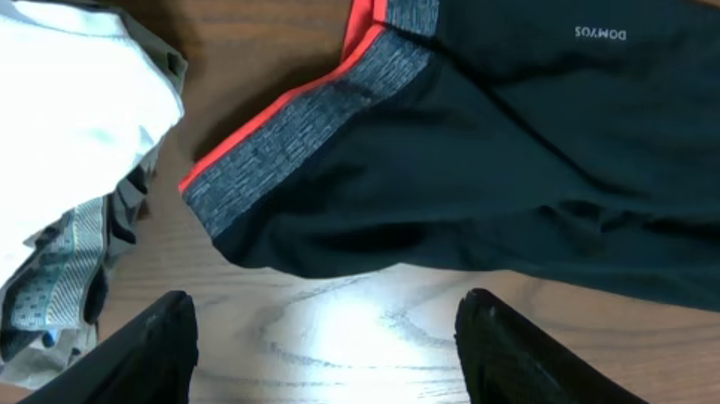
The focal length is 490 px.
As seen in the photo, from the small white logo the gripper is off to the left.
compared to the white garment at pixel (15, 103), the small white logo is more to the right in this shot.
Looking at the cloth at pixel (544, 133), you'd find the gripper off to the left in this shot.
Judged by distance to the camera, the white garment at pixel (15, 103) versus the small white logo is closer.
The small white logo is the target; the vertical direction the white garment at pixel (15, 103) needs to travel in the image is up.
